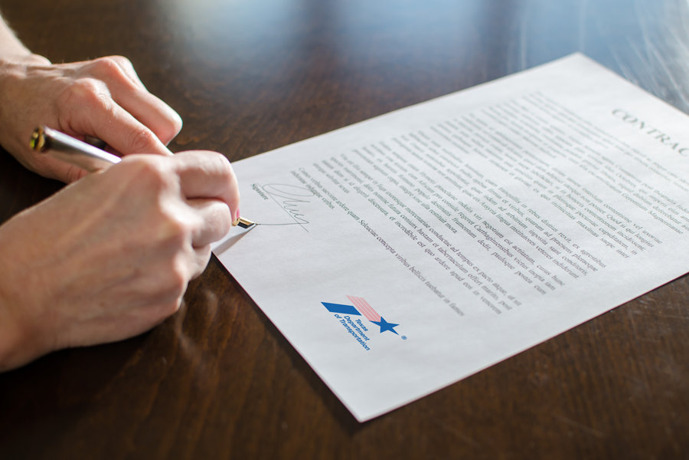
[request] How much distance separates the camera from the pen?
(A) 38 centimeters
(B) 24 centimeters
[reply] (A)
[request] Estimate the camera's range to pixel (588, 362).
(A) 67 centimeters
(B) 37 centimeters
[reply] (B)
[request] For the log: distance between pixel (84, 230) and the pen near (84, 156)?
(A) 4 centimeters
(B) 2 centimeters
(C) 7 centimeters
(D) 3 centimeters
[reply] (A)
